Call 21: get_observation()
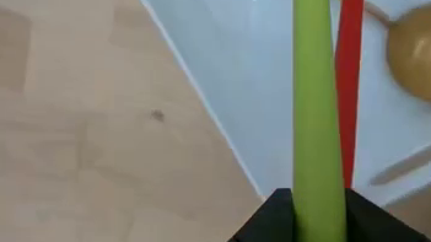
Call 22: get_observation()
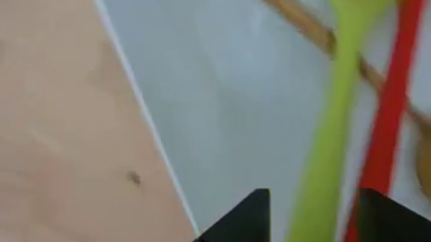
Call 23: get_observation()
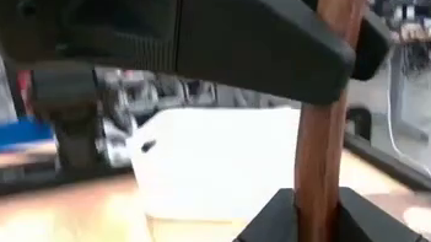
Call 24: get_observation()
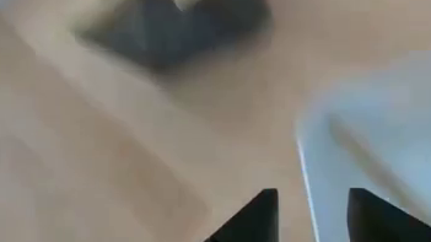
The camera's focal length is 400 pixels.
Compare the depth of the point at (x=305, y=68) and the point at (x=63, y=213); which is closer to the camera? That would be the point at (x=305, y=68).
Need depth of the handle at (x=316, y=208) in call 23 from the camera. The handle at (x=316, y=208) in call 23 sits about 3.5 inches away.
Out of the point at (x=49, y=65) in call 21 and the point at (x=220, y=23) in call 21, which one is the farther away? That's the point at (x=49, y=65) in call 21.
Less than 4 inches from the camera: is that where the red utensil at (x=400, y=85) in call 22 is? no
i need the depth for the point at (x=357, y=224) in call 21 It's roughly 3.1 inches from the lens.
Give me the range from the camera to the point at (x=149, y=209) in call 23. Roughly 17.4 inches.
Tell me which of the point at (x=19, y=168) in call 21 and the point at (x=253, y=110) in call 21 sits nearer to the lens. The point at (x=253, y=110) in call 21 sits closer.
